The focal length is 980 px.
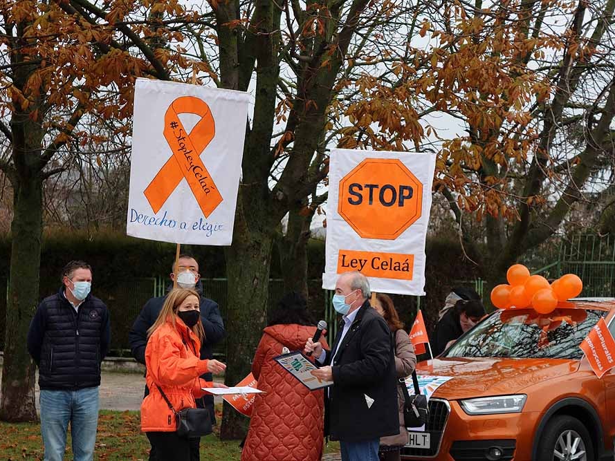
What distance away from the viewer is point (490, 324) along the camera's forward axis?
32.1 ft

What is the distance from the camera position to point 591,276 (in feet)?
60.8

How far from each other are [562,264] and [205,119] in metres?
11.9

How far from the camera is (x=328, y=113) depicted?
39.4 feet

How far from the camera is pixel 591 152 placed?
546 inches

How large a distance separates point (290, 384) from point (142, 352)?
3.91 ft

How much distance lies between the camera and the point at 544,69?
51.0ft

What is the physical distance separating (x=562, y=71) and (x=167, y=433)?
8393mm

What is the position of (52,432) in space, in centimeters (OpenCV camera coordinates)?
(-198, 157, 758)

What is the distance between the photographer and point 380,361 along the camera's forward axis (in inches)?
256

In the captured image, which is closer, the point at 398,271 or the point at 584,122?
the point at 398,271

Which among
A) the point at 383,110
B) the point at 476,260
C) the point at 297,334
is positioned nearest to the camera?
the point at 297,334

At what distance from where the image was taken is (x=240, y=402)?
8.21 m

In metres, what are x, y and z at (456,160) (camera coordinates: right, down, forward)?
(1.67, -0.78, 10.87)

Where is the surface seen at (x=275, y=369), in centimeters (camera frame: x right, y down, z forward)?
(-25, 111, 780)

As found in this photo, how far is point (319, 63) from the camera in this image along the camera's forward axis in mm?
10789

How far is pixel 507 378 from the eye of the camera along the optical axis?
324 inches

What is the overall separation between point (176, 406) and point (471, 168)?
6.58m

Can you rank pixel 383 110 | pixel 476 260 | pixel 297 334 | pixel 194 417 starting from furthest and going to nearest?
pixel 476 260 → pixel 383 110 → pixel 297 334 → pixel 194 417

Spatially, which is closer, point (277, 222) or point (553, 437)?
point (553, 437)

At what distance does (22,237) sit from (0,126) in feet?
4.65

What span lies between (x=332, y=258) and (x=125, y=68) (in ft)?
9.56

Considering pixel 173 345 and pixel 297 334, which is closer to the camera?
pixel 173 345
